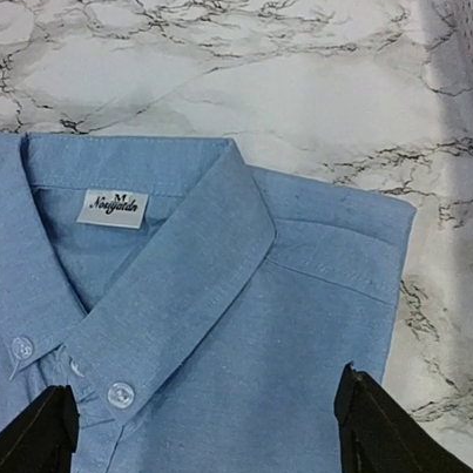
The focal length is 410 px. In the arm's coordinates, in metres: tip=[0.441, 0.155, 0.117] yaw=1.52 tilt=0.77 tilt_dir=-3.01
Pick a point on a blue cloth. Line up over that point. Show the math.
Blue cloth: at (201, 330)
Spot straight below the gripper: (226, 372)
Error right in the image ≈ -0.010 m
Error up in the image ≈ 0.020 m
Image right, in the arm's axes = (cos(yaw), sin(yaw)) = (cos(1.52), sin(1.52)) = (0.051, 0.999)
Image up, in the arm's axes = (-sin(yaw), cos(yaw)) = (-0.999, 0.051)
Move = error right × image right + error up × image up = -0.010 × (0.051, 0.999) + 0.020 × (-0.999, 0.051) = (-0.020, -0.009) m
New position = tip + move = (0.441, 0.155) + (-0.020, -0.009) = (0.421, 0.146) m
Length of the move = √((-0.020)² + (-0.009)²) = 0.022 m
Lined up already (within 0.02 m)? 0.022 ≥ 0.02, so no
